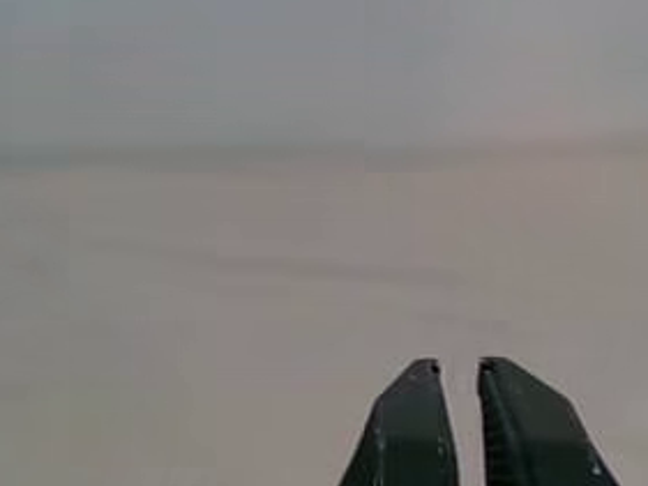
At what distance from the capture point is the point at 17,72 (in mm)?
862

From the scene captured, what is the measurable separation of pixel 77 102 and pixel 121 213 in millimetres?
117

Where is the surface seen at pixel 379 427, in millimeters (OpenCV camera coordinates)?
(5, 17, 87)

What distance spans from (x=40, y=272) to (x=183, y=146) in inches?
7.98

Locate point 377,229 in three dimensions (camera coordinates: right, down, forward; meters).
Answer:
(0.049, -0.012, 0.851)

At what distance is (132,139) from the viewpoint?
0.91 meters

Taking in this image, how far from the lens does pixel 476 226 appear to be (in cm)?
86.1

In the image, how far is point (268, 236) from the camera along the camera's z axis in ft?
2.75

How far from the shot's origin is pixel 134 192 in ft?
2.89

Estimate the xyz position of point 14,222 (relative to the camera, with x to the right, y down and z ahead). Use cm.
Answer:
(-27.3, -1.8, 84.1)

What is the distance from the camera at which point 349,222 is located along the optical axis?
2.818 feet

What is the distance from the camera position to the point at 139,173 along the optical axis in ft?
2.98

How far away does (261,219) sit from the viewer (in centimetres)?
85.6

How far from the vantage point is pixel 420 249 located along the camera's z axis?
32.59 inches
